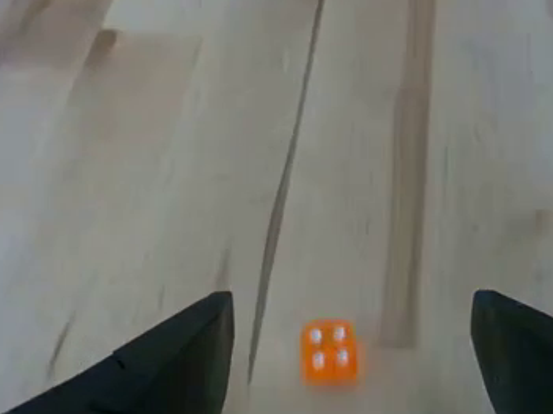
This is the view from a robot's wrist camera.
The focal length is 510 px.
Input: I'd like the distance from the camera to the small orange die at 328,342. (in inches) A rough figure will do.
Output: That's 5in.
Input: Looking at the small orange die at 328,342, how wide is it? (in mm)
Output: Something like 15mm.
